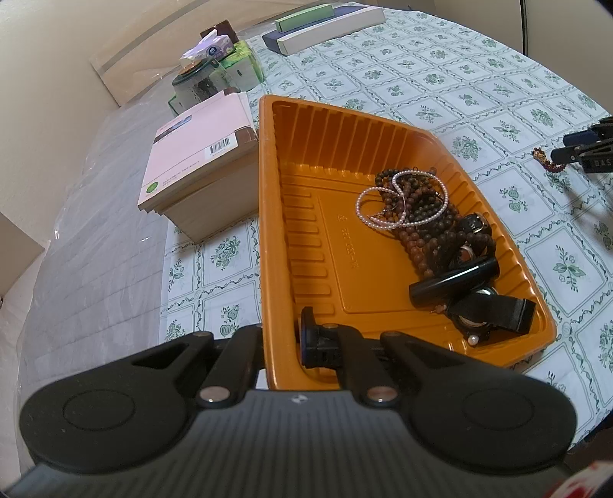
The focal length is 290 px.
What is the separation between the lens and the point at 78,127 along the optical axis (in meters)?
1.07

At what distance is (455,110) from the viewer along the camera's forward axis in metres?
0.37

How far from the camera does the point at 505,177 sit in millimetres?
274

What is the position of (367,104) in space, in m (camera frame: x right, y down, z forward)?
(0.118, -0.245, 0.449)

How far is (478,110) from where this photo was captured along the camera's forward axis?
351mm

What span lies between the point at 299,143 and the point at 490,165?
0.24 m

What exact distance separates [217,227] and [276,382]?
322mm

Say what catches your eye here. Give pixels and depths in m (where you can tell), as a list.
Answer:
- pearl strand [398,199]
- orange tray [267,230]: 0.146 m

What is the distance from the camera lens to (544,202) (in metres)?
0.24

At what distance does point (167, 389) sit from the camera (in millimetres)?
54

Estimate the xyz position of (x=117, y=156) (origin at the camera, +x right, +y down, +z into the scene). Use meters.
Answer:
(-0.651, -0.310, 0.828)

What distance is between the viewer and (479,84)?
0.39 m

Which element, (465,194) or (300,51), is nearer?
(465,194)

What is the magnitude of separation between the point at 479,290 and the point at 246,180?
291 millimetres

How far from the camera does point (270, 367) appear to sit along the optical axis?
0.11 meters

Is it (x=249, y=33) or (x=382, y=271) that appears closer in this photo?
(x=382, y=271)

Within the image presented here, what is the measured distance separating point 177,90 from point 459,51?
631 mm

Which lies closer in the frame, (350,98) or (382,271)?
(382,271)
